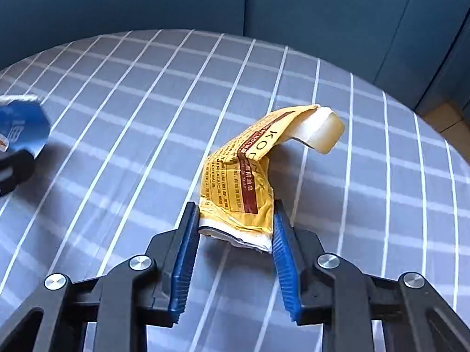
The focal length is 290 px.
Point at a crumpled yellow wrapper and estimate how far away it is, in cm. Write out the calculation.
Pixel: (240, 183)
Edge pixels: (218, 239), (298, 105)
Size in the image = sqrt((298 - 218)^2 + (239 - 105)^2) = 156 px
True size ≈ 6.8 cm
Depth = focal length * true size / size in the image = 290 * 6.8 / 156 = 12.6 cm
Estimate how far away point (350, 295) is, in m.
0.060
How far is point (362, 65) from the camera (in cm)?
59.1
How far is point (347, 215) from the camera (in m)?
0.140
